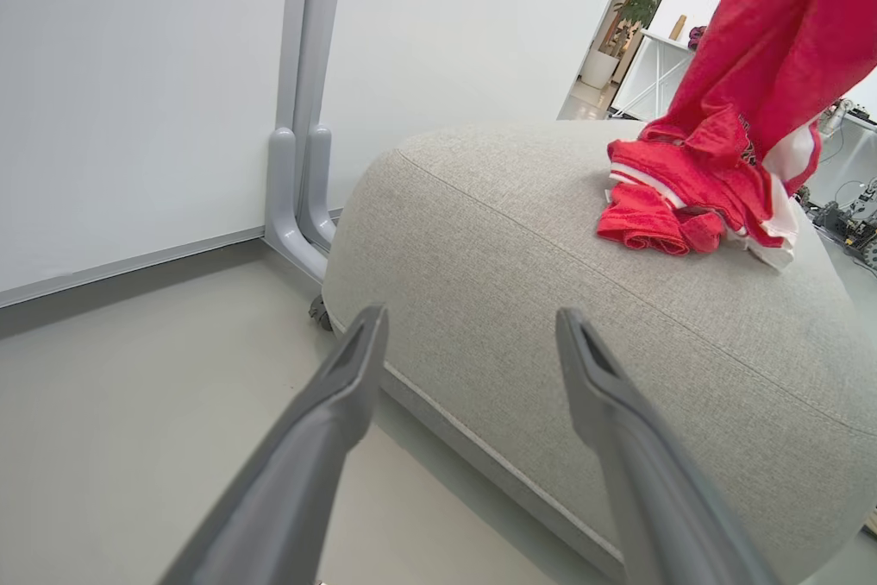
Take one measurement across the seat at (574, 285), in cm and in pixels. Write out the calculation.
Actual size ≈ 50.8 cm
Endpoints: (402, 143), (862, 524)
Size in pixels = √((862 - 402)² + (524 - 143)²) = 597 px
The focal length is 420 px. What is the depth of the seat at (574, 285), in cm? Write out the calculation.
Depth = focal length · actual size / size in pixels = 420 · 50.8 / 597 = 35.7 cm
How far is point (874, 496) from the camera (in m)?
0.293
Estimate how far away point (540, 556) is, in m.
0.475
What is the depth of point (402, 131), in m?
0.810
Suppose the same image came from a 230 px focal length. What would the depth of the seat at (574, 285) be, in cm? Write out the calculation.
Depth = focal length · actual size / size in pixels = 230 · 50.8 / 597 = 19.6 cm
